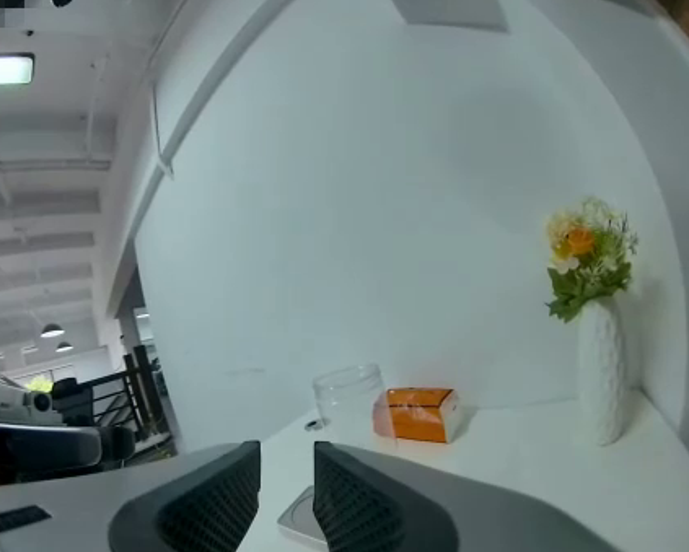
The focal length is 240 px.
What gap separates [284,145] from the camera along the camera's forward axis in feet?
2.325

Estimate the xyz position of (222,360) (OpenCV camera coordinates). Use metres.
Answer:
(-0.532, 0.370, 0.949)

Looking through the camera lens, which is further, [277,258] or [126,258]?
[126,258]

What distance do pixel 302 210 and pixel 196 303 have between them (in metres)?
0.763

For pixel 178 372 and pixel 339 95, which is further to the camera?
pixel 178 372

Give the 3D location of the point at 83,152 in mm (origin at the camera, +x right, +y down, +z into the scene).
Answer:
(-2537, -1438, 1574)

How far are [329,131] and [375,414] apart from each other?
663 mm

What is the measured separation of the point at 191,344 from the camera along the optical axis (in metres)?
1.112

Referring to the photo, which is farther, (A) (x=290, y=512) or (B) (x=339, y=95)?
(B) (x=339, y=95)

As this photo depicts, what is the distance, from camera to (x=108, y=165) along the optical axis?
192.4 centimetres

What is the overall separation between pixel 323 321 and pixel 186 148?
3.678 feet

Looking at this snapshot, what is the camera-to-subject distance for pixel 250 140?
2.567 ft

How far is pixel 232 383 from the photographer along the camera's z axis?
92.4 centimetres

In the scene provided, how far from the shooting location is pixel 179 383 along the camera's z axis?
1271 millimetres

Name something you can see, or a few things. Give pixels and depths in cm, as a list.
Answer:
- cup [349,394]: 20.6 cm

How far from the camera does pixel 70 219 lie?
223.7 centimetres

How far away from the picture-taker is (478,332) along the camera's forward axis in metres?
0.462

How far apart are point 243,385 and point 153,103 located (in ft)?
5.929
